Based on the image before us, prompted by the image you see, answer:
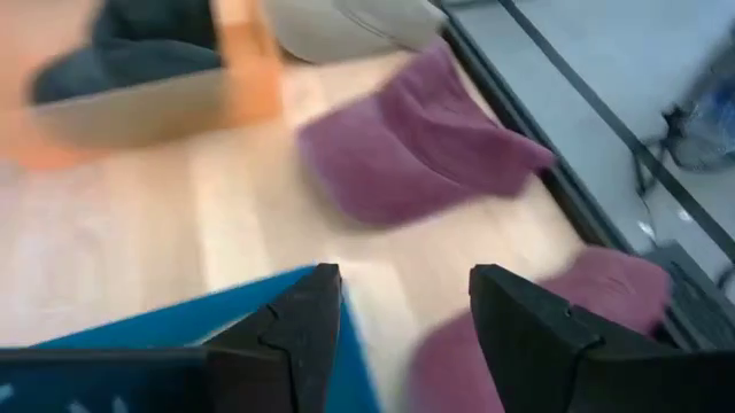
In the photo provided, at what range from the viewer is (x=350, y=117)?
0.318 m

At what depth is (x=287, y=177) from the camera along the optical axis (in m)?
0.336

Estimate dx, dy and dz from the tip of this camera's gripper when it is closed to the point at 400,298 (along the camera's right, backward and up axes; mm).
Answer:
(13, -171, -49)

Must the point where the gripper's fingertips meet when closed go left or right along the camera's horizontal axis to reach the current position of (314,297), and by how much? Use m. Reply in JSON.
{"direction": "left", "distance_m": 0.022}

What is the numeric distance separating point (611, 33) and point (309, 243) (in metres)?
2.249

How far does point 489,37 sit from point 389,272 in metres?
1.895

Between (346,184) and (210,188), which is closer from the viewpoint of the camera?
(346,184)

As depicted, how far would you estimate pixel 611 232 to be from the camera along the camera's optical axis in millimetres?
295

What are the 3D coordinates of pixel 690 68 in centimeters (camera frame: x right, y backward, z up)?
(153.0, -175.8, 67.4)

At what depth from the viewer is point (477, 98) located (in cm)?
39.3

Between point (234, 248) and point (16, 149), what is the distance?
199mm

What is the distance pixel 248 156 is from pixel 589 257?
0.295 meters

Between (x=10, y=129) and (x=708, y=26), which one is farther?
(x=708, y=26)

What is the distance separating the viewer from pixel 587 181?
1389 millimetres

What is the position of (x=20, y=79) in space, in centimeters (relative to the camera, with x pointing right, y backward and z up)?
(-34.6, -36.6, 12.9)

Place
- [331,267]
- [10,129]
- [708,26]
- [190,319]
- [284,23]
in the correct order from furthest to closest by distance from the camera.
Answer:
[708,26] > [284,23] > [10,129] > [190,319] > [331,267]

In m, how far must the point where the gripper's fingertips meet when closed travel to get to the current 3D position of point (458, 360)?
0.141

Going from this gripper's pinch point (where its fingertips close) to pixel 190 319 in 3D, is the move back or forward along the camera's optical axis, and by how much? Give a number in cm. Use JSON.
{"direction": "forward", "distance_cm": 11.1}

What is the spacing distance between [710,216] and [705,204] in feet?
0.163

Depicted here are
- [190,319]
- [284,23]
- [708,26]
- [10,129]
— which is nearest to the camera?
[190,319]

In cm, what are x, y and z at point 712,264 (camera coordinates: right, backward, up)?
(112.6, -121.1, -18.0)

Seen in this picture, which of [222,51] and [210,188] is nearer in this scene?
[210,188]

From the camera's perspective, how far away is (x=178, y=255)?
11.56 inches

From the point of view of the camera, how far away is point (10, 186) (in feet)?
1.057

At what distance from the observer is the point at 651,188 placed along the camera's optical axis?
1.370 meters

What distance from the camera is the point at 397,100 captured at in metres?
0.299

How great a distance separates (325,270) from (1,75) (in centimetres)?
43.7
